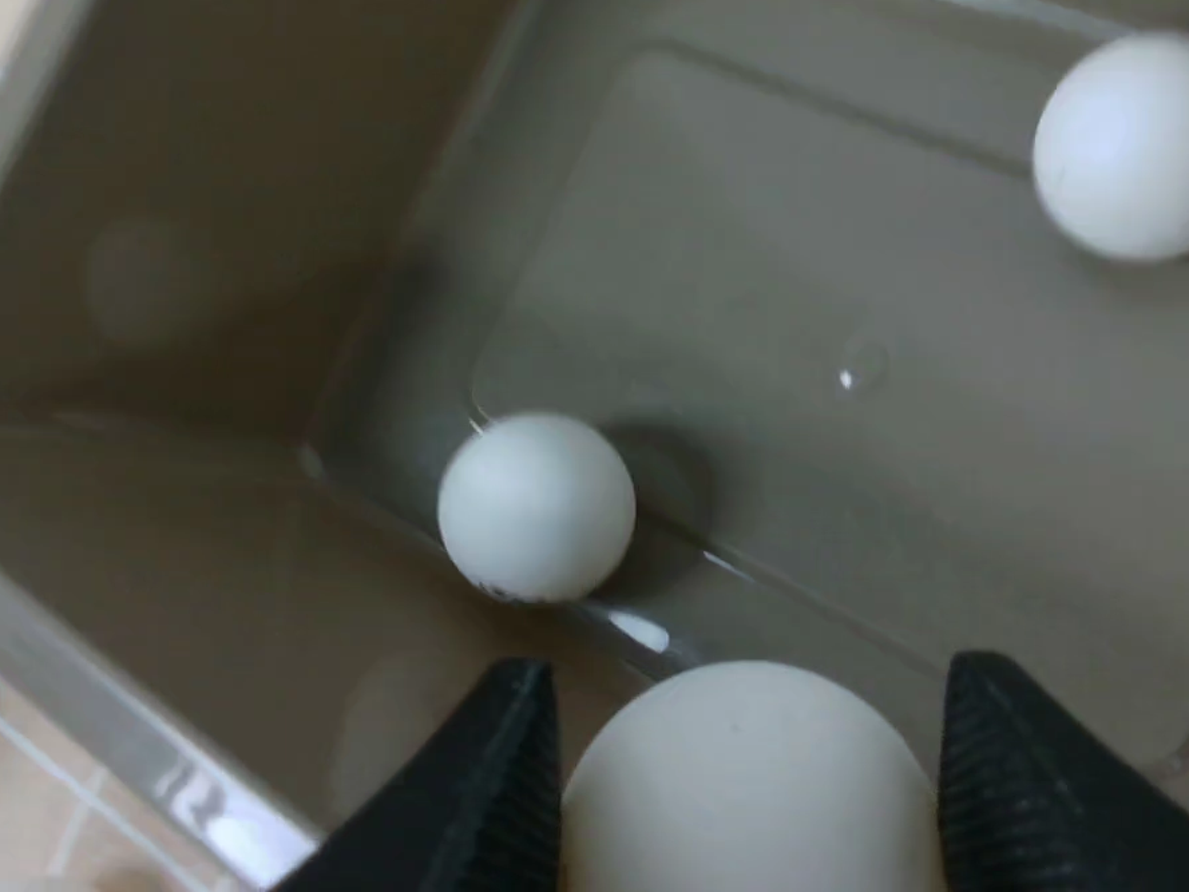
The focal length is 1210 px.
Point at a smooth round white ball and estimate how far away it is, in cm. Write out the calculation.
Location: (1154, 145)
Opposite edges: (1154, 34), (1154, 260)
Apparent size = 260 - 34 = 226 px
Real size ≈ 3.9 cm
Depth = focal length × real size / apparent size = 1210 × 3.9 / 226 = 20.9 cm
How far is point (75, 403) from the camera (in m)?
0.256
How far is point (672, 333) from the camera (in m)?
0.272
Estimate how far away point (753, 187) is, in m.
0.272
